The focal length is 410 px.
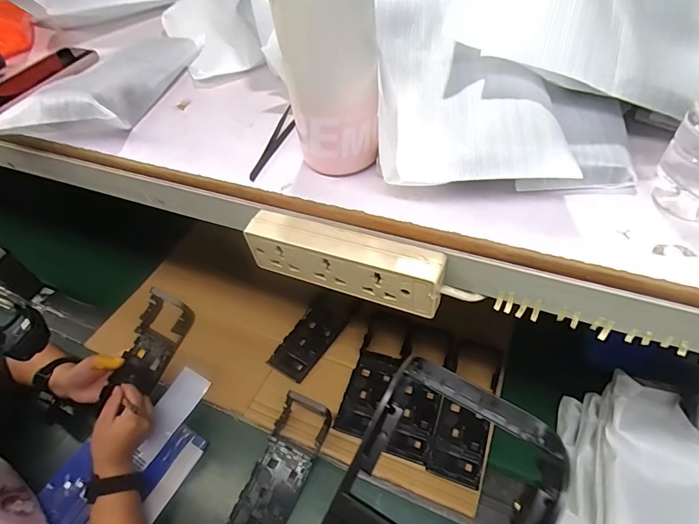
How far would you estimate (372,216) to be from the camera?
334mm

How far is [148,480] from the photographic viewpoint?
0.648m

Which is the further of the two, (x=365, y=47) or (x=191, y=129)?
(x=191, y=129)

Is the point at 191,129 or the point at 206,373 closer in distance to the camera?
the point at 191,129

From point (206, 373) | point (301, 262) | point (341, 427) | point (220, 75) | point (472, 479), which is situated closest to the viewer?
point (301, 262)

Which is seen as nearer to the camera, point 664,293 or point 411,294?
point 664,293

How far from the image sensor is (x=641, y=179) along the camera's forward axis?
321 mm

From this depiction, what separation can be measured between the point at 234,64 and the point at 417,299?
0.399 m

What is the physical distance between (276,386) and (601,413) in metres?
0.505

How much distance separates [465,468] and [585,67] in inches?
21.31

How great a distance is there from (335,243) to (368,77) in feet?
0.428

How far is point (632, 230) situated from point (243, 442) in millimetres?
656

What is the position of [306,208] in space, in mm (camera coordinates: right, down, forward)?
(-37, -46, 357)

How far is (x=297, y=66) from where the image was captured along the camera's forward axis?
30.8 cm

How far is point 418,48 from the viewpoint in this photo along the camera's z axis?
38.7 centimetres

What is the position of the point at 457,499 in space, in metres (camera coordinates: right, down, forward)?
(0.154, 0.339, 0.589)

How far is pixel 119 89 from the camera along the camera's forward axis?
45.5 centimetres

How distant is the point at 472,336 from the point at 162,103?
0.586 m

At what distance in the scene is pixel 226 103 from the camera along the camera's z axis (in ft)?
1.584

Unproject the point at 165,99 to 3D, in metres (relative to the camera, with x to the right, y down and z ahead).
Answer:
(-0.223, -0.198, 0.502)

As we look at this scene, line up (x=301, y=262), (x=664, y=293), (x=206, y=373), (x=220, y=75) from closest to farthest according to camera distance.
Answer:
(x=664, y=293)
(x=301, y=262)
(x=220, y=75)
(x=206, y=373)

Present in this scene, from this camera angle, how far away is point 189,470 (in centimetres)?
67.8

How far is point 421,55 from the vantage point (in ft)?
1.261
